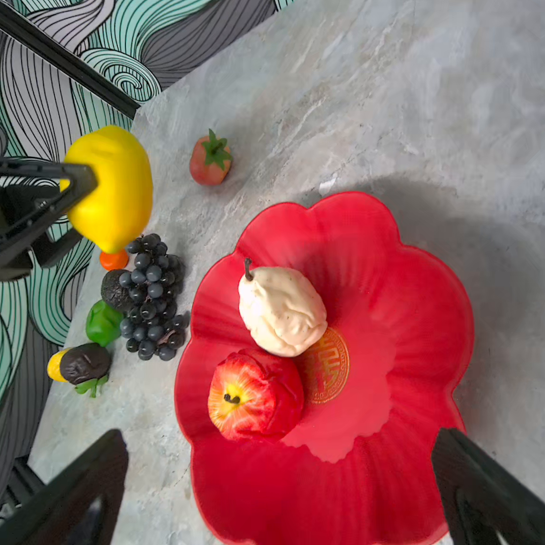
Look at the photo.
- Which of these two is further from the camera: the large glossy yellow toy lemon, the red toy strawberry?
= red toy strawberry
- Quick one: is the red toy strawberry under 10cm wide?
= yes
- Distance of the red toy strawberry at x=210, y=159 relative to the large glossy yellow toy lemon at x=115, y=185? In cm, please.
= 21.0
